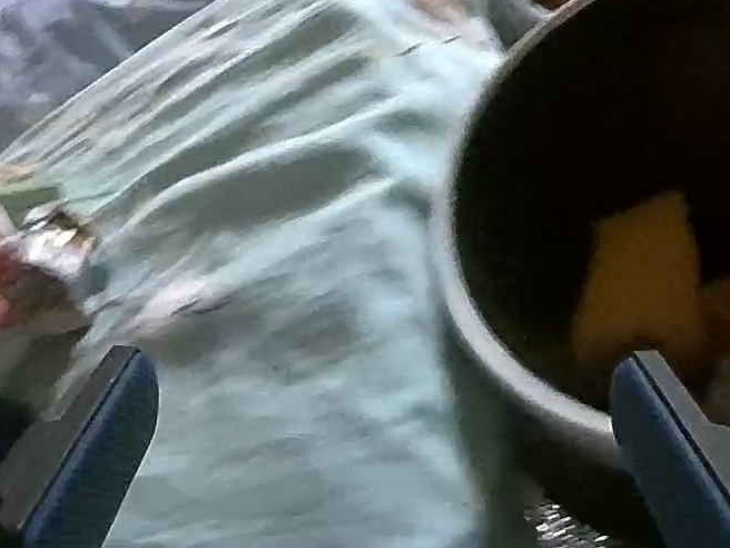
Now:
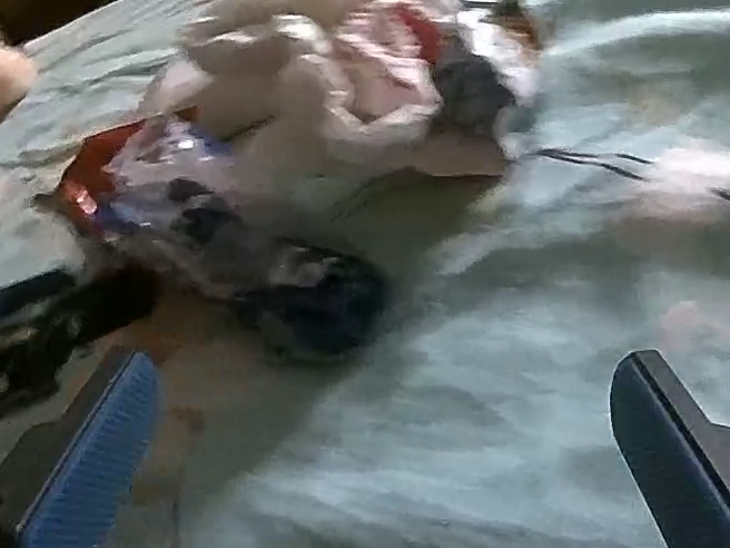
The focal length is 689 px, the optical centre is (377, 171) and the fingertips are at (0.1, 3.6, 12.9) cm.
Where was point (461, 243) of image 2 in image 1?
[64, 378]
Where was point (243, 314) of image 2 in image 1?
out of view
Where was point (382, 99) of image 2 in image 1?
out of view
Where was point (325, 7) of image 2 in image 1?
out of view
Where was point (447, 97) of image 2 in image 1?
[18, 291]
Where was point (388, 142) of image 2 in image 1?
out of view
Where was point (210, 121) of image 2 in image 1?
out of view
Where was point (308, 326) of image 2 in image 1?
out of view
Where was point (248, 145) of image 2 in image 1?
out of view
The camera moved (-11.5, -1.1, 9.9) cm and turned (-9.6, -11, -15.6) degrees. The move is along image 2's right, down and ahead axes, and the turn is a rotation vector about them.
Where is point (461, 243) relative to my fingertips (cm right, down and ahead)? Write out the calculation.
In image 1: (64, 378)
Lens distortion: too large to triangulate
Estimated depth ~ 19.3 cm
Right of the camera = (x - centre x) * depth / focal length = (461 - 377) * 19.3 / 689 = 2.4 cm
Down from the camera = (y - centre y) * depth / focal length = (243 - 171) * 19.3 / 689 = 2.0 cm
From the fingertips = (right, down, depth) - fingertips = (2.4, 2.0, 19.3) - (0.1, 3.6, 12.9) = (2.3, -1.6, 6.4) cm
Between the fingers? no
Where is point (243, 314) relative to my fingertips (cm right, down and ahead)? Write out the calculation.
In image 1: out of view, so can't triangulate
Estimated depth ~ 18.6 cm
Right of the camera ~ -3.7 cm
Down from the camera ~ 4.0 cm
From the fingertips = (right, down, depth) - fingertips = (-3.7, 4.0, 18.6) - (0.1, 3.6, 12.9) = (-3.8, 0.4, 5.7) cm
Between the fingers? no
